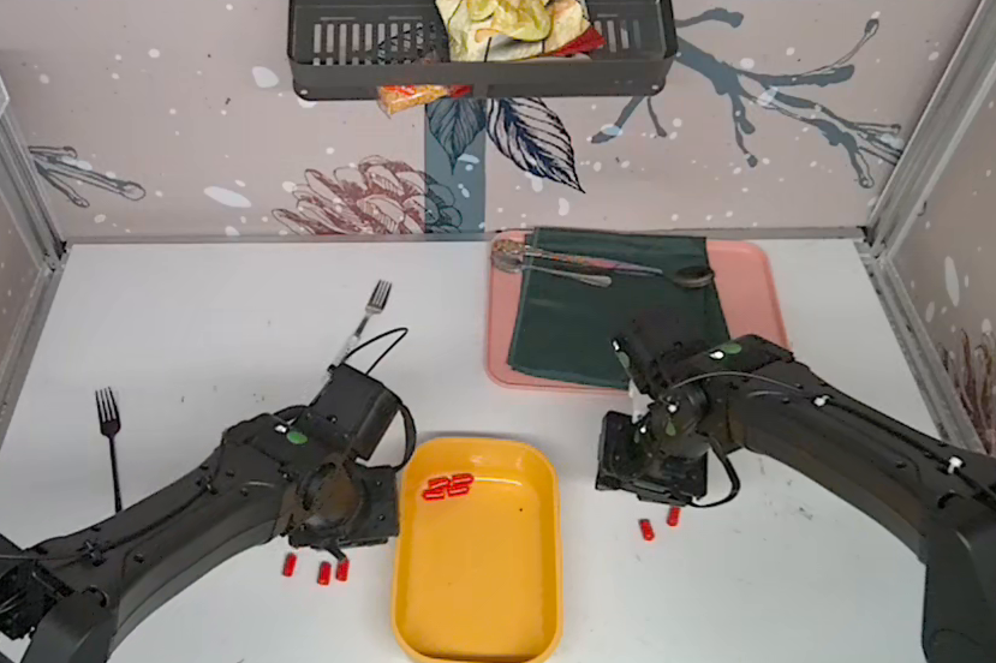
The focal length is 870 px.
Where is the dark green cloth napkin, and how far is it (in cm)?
(589, 334), 111.9 cm
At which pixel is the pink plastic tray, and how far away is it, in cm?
(747, 276), 117.9 cm
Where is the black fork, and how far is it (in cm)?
(106, 400), 105.1 cm
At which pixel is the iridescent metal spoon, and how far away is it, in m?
(516, 258), 1.202 m
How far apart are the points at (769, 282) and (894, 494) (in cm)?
68.9
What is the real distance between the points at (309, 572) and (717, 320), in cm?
60.2
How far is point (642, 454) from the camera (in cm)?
79.1
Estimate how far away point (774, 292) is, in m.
1.160
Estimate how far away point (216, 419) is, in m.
1.047
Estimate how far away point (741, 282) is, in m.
1.175
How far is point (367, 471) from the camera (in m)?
0.806
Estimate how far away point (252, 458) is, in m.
0.625
